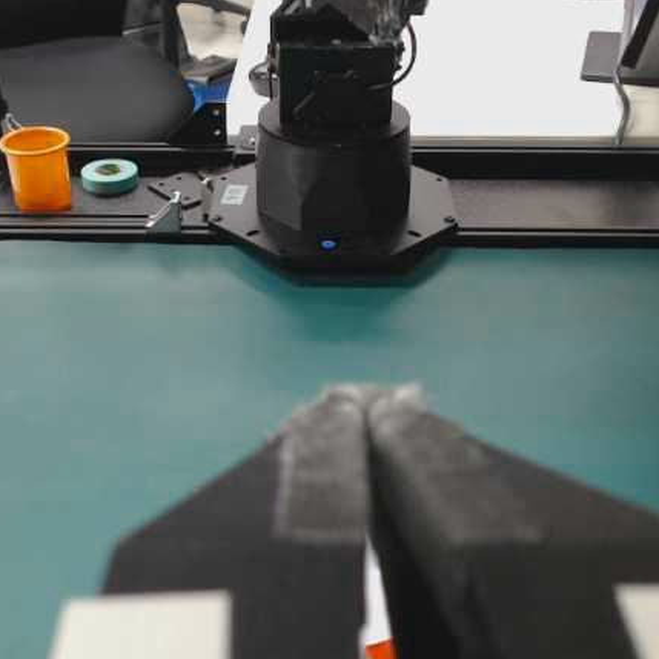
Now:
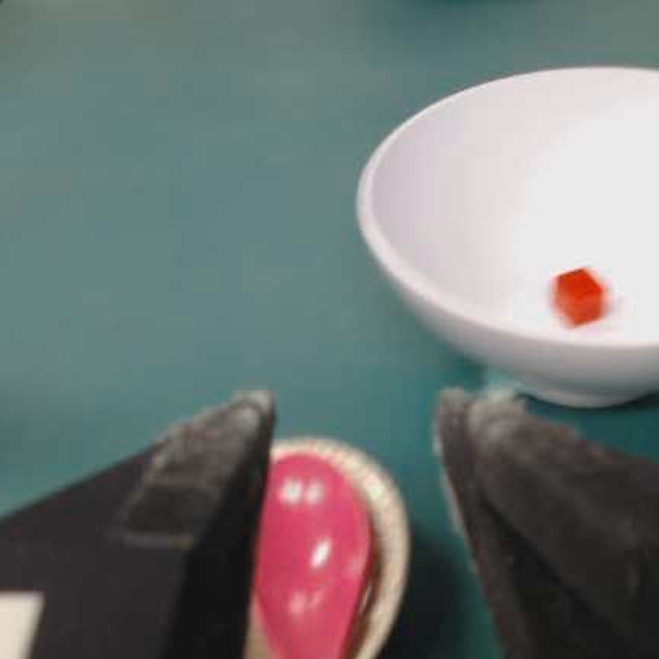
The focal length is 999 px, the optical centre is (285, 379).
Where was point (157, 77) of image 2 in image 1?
[54, 374]
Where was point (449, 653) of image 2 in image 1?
out of view
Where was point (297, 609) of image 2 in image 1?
out of view
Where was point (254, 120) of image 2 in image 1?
[134, 430]
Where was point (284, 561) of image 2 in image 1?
out of view
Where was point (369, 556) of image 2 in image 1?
out of view
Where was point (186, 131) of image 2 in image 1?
[75, 435]
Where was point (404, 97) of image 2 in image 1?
[263, 418]
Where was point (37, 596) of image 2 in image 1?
on the gripper
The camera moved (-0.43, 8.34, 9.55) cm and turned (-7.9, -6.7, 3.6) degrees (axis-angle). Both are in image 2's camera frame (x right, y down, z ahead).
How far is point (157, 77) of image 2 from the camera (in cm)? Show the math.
Match in image 1: (54, 374)
Lens distortion: small
With the camera's turn undone = (54, 374) rotated by (7.9, 6.7, -3.6) degrees = (169, 247)
Shift in y = 247 - 77 = 170 px
Pixels from centre = 247 - 379 = -132 px
Depth = (focal length × move down - pixels from centre × move ahead) / shift = (999 × 8.34 - (-132) × 9.55) / 170 = (8331.66 - (-1260.6)) / 170 = 9592.26 / 170 = 56.4 cm
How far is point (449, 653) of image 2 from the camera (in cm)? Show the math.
Match in image 1: out of view, so can't triangulate
Depth by eye ≈ 27.8 cm
